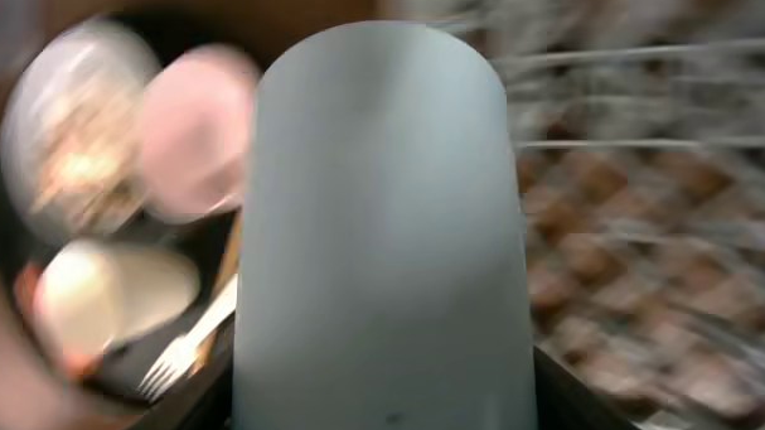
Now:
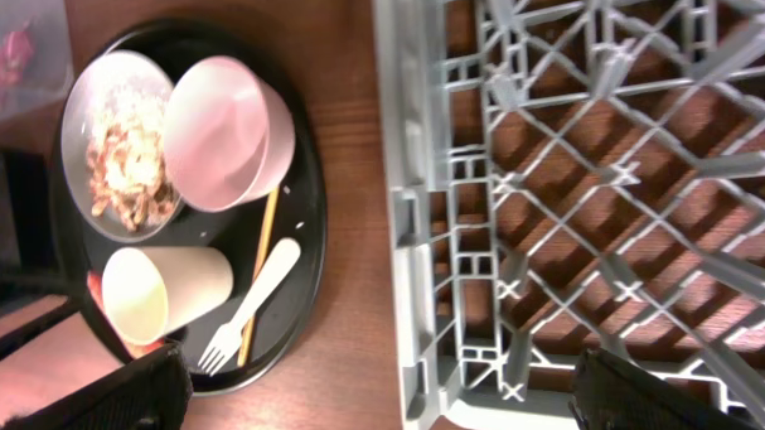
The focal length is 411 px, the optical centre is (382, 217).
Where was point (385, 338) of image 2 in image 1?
hidden
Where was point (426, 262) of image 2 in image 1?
hidden
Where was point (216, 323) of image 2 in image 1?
[169, 336]
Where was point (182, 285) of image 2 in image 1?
[139, 292]
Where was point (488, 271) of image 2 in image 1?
hidden
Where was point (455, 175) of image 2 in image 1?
hidden
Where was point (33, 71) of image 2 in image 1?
out of view
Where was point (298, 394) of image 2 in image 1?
hidden
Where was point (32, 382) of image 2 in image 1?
out of view
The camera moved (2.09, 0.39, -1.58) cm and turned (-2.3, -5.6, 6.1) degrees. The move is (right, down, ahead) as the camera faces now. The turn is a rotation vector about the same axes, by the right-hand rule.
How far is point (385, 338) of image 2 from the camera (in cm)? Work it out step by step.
Match in image 1: hidden, so can't triangulate
Depth by eye ≈ 33.7 cm
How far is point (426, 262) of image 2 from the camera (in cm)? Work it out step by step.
Match in image 1: hidden, so can't triangulate
Depth by eye ≈ 24.3 cm
